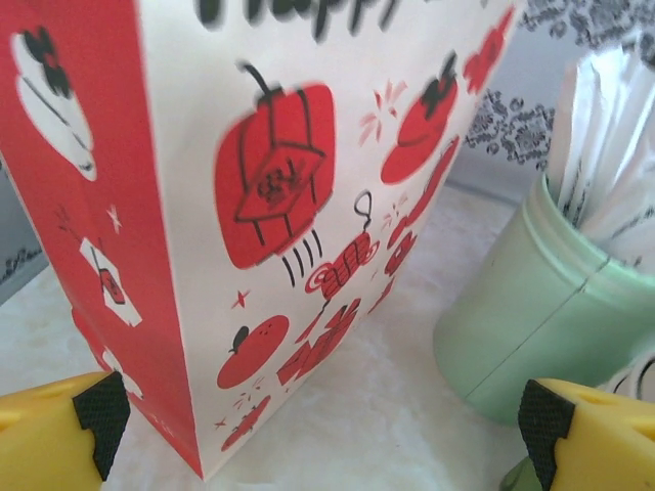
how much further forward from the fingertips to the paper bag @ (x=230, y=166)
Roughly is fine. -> Approximately 2 centimeters
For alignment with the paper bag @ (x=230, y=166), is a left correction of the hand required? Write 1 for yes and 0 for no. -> 1
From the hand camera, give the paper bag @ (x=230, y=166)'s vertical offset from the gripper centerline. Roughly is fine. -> Up: 5 centimeters
